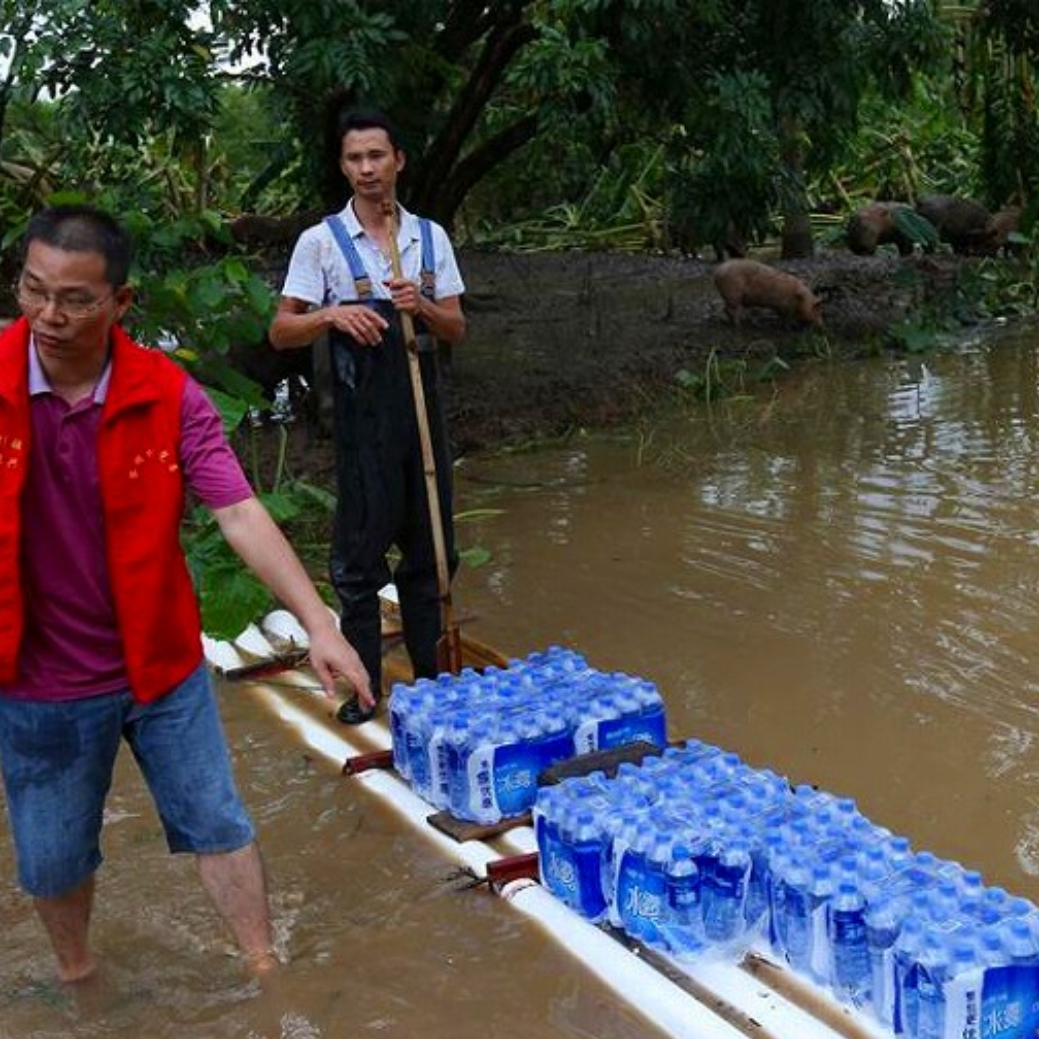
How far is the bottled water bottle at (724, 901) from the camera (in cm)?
393.2
